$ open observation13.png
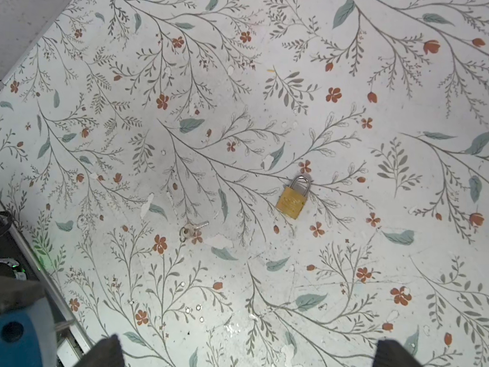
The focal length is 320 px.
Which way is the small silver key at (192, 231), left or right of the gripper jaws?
Left
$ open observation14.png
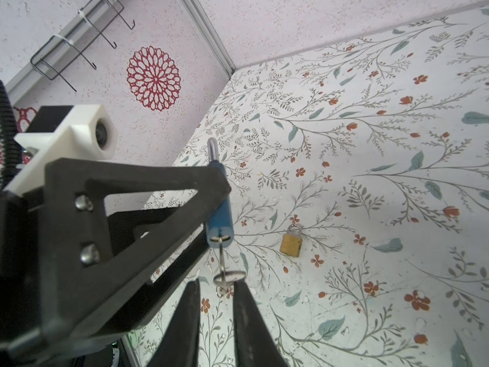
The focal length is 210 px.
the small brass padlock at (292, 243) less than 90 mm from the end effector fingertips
No
